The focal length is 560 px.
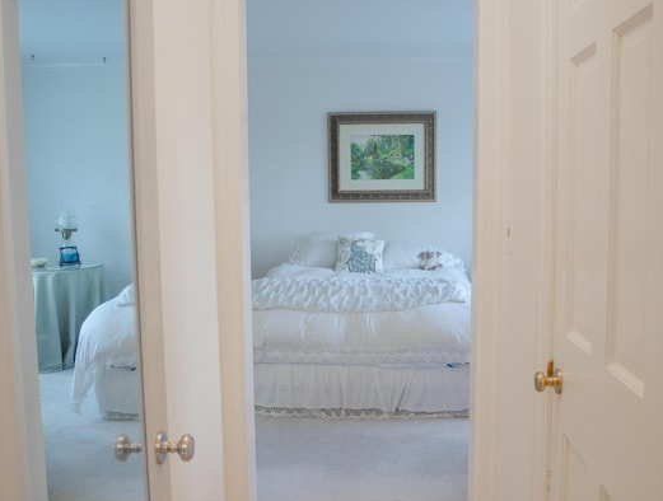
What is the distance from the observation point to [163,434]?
3.38 ft

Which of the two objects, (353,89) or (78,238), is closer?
(78,238)

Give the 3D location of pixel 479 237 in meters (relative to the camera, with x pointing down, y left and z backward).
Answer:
(-0.04, -0.50, -1.89)

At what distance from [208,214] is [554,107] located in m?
1.06

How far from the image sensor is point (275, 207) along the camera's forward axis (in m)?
5.74

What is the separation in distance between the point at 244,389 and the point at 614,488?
1282mm

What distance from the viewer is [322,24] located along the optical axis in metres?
4.38

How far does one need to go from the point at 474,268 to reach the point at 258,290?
2179 mm

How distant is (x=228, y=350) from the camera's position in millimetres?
1938

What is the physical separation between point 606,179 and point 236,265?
123cm

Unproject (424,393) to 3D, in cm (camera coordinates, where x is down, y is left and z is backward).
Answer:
(89, -58, -344)

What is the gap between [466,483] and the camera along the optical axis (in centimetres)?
266

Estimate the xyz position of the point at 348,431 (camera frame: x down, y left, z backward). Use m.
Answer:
(1.07, -0.10, -3.28)

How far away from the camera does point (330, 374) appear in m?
3.45

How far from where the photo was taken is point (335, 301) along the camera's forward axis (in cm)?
362

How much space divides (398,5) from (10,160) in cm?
375

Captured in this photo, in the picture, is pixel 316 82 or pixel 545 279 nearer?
pixel 545 279

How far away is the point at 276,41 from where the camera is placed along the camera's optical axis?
4.86m

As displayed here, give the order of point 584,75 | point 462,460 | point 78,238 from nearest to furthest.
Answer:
point 78,238, point 584,75, point 462,460

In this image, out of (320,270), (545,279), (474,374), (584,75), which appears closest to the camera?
(584,75)

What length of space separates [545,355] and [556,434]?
190 mm

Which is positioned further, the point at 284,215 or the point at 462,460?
the point at 284,215

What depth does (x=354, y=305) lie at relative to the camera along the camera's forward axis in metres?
3.56
